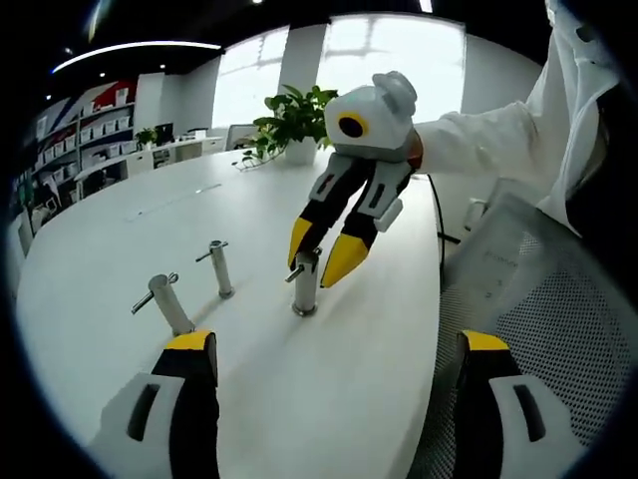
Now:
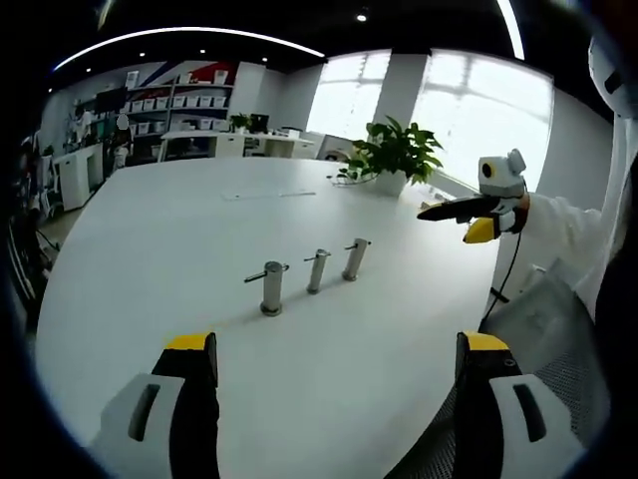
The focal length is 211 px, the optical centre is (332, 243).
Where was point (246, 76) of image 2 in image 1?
[146, 88]
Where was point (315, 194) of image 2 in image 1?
[221, 185]
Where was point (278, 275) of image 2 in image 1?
[168, 291]
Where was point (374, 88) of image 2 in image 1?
[274, 67]
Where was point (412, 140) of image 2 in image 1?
[315, 104]
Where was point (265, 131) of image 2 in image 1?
[172, 139]
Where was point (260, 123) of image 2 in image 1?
[165, 132]
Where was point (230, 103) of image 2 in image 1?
[134, 121]
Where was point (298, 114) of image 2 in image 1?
[202, 113]
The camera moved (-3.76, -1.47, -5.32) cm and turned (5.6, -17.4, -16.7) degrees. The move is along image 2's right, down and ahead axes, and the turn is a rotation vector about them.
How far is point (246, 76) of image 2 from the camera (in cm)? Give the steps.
Same point in image 1: (146, 88)
Lens distortion: too large to triangulate
Depth by eye ≈ 360.3 cm
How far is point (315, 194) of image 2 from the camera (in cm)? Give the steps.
Same point in image 1: (221, 185)
Lens distortion: too large to triangulate
Depth by eye ≈ 66.2 cm
